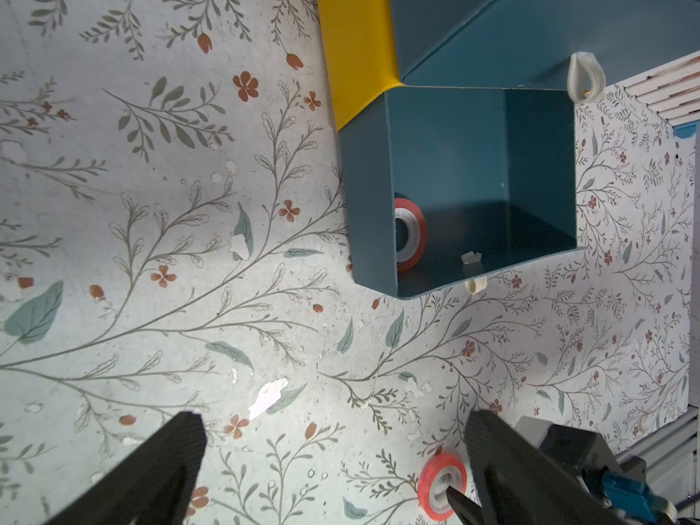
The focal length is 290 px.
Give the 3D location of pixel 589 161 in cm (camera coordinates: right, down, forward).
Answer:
(28.2, -11.2, 35.4)

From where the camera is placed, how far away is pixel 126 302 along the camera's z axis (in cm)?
16.4

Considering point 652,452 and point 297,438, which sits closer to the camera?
point 297,438

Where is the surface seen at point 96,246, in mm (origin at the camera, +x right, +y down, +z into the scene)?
(-139, -8, 157)

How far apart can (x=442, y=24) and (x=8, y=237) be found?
221 millimetres

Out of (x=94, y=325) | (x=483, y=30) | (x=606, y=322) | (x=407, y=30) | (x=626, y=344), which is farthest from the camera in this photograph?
(x=626, y=344)

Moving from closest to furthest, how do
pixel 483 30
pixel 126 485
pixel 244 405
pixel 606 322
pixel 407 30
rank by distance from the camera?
pixel 126 485 < pixel 483 30 < pixel 407 30 < pixel 244 405 < pixel 606 322

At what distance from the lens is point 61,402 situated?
153 millimetres

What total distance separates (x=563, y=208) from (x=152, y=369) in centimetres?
32.1

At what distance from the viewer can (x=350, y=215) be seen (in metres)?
0.210

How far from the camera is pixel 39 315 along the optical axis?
14.8 cm

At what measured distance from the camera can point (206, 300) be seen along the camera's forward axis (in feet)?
0.594

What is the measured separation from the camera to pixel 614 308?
0.394 meters

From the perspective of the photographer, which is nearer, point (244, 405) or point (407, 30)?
point (407, 30)

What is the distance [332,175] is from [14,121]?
170mm

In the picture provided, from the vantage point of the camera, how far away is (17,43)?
0.139 metres

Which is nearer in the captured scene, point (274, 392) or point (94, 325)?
point (94, 325)

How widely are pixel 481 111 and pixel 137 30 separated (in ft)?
0.849

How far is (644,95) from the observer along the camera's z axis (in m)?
0.384

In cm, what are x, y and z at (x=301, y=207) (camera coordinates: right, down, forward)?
(-3.5, -3.6, 20.5)

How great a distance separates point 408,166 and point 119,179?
0.633 feet

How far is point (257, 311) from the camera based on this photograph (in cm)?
19.5

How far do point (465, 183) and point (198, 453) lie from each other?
0.260 metres
